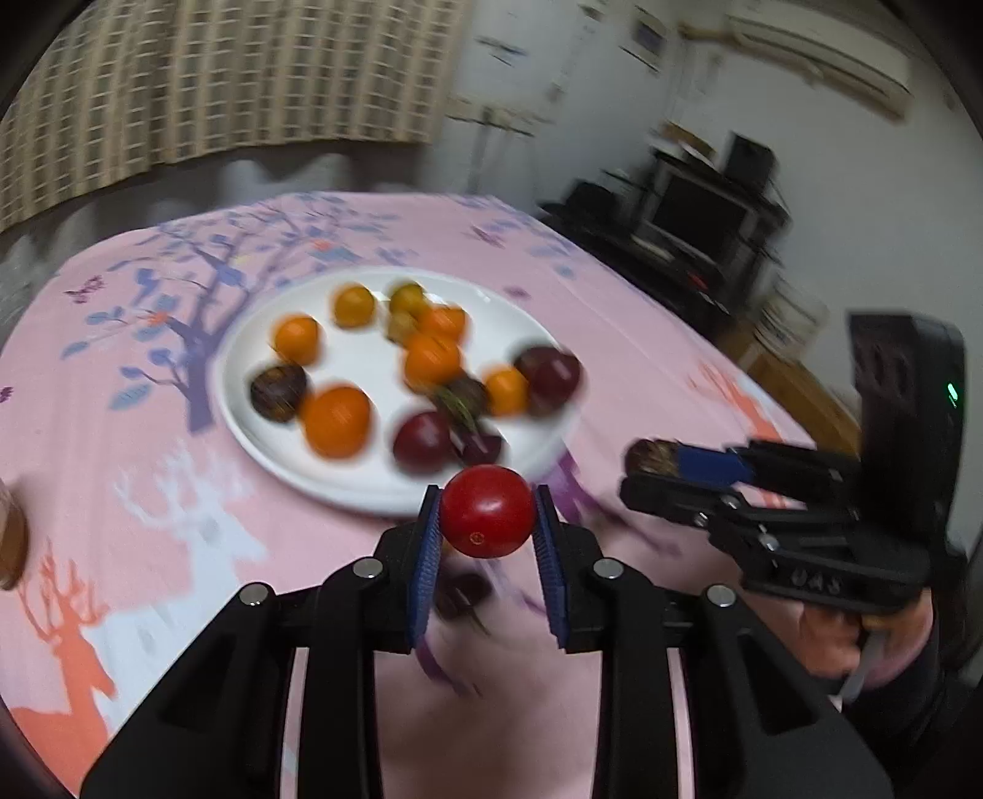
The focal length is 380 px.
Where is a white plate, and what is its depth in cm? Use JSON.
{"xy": [245, 418], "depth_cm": 19.2}
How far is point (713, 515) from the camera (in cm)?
11.9
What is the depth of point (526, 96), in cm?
98.5
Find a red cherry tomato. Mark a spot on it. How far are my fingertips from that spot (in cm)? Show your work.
Where the fingertips would meet: at (485, 503), depth ≈ 13.1 cm
Red cherry tomato: at (488, 511), depth ≈ 10.9 cm
Forward = object depth - fingertip depth = 10.9 - 13.1 = -2.2 cm
Right of the fingertips ≈ 0.1 cm
Down from the fingertips ≈ -0.3 cm
Total distance = √(forward² + right² + down²) = √((-2.2)² + 0.1² + (-0.3)²) = 2.2 cm
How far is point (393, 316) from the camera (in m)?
0.30
